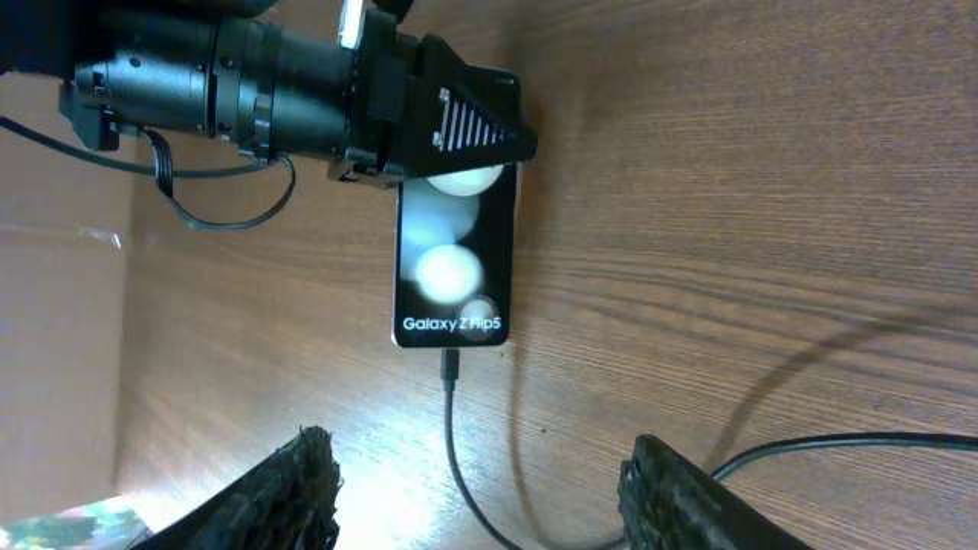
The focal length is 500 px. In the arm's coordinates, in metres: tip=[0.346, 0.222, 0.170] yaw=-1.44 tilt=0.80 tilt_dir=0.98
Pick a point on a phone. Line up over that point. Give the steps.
Phone: at (456, 208)
Where the gripper would land: (714, 365)
Gap right in the picture ≈ -0.118 m
Gap up in the picture ≈ 0.081 m
Picture right, in the arm's axes = (cos(yaw), sin(yaw)) = (cos(-1.44), sin(-1.44)) = (0.130, -0.991)
Picture up, in the arm's axes = (-sin(yaw), cos(yaw)) = (0.991, 0.130)
Move = gap right × picture right + gap up × picture up = -0.118 × (0.130, -0.991) + 0.081 × (0.991, 0.130) = (0.065, 0.127) m
New position = tip + move = (0.346, 0.222) + (0.065, 0.127) = (0.411, 0.349) m
Length of the move = √(0.065² + 0.127²) = 0.143 m
Lined up before the move (within 0.02 m)? 0.143 ≥ 0.02, so no
